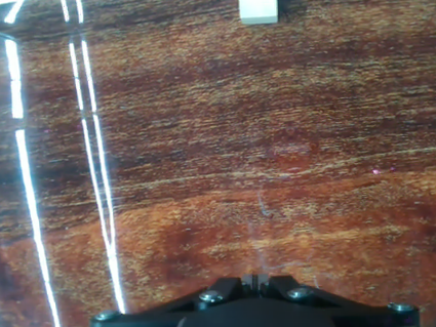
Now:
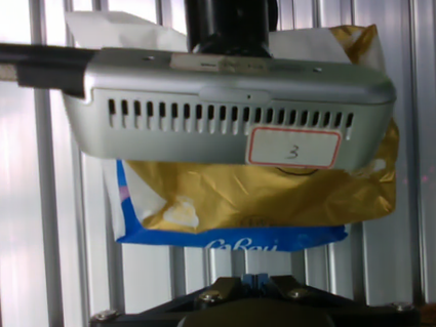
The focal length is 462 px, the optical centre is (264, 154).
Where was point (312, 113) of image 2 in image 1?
out of view
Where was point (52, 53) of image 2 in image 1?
out of view
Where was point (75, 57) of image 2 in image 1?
out of view
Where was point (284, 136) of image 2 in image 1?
out of view
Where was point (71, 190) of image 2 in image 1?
out of view
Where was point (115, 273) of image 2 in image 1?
out of view
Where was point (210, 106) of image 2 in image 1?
out of view
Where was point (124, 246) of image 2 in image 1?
out of view
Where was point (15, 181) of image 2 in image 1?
out of view
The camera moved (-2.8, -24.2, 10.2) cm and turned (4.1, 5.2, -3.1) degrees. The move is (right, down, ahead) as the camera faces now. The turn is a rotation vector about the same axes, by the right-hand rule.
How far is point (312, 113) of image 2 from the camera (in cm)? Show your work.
Same point in image 1: out of view, so can't triangulate
Estimated depth ≈ 11.9 cm
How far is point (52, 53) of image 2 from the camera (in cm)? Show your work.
Same point in image 1: out of view, so can't triangulate
Estimated depth ≈ 11.4 cm
